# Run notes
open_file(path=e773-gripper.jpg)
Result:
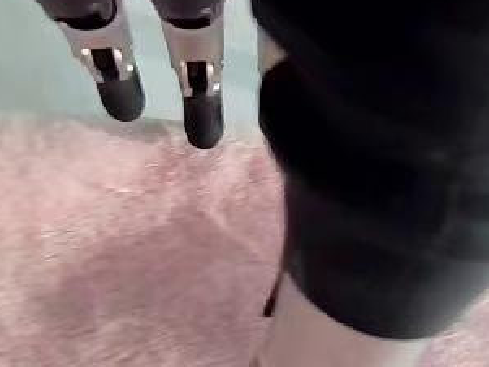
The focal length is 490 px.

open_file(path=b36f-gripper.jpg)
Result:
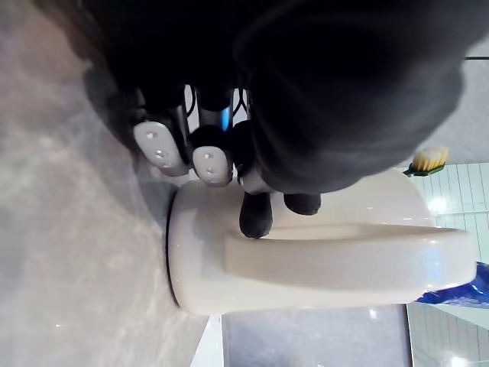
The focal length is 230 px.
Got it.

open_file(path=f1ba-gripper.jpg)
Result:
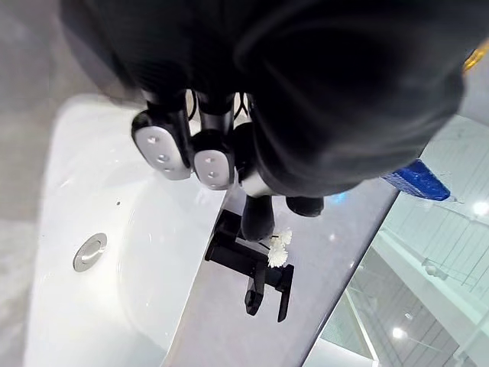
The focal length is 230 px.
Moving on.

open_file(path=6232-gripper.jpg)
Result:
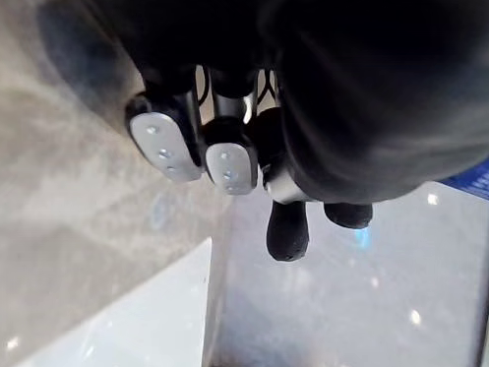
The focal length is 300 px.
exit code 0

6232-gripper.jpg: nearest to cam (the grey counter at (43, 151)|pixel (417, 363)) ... The grey counter at (43, 151).
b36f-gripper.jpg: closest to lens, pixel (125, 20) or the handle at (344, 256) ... Pixel (125, 20).
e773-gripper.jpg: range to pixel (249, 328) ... 18 cm.
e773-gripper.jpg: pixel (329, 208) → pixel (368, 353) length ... 3 cm.
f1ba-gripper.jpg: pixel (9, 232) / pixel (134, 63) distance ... 15 cm.
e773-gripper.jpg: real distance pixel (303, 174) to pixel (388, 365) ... 4 cm.
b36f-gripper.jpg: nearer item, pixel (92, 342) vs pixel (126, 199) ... Pixel (92, 342).
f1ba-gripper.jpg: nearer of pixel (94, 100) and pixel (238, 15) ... Pixel (238, 15).
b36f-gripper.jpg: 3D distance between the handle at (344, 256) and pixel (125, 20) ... 13 cm.
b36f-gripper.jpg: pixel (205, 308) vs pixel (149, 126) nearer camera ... Pixel (149, 126).
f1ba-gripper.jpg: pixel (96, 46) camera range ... 8 cm.
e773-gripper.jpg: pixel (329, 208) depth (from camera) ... 7 cm.
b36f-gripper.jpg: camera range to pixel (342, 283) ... 12 cm.
